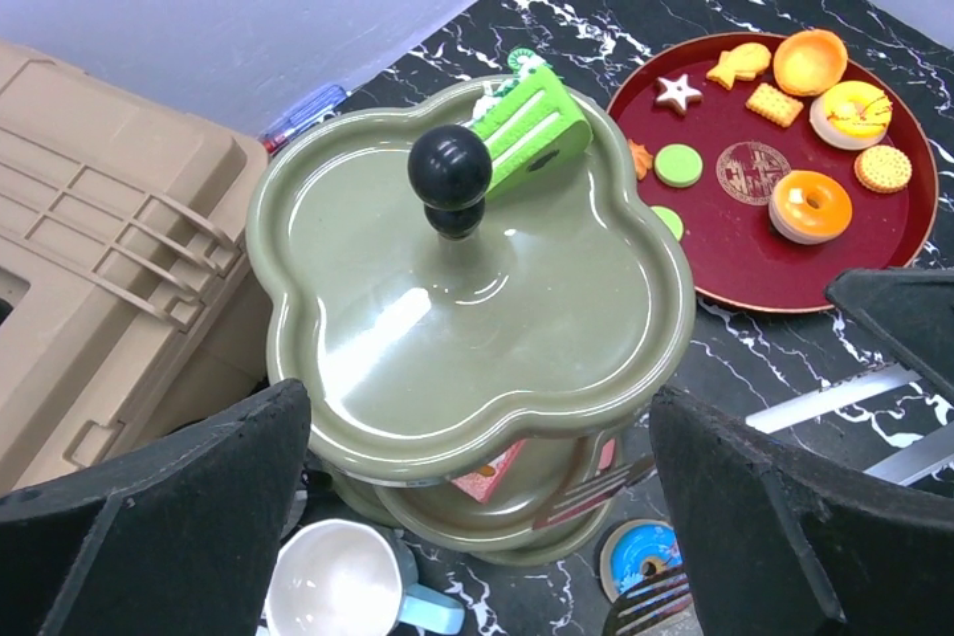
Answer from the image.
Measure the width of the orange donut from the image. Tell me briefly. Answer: 7.2 centimeters wide.
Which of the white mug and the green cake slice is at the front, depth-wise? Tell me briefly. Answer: It's the green cake slice.
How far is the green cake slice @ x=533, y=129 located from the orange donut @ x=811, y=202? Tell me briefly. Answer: Looks like 37.3 centimeters.
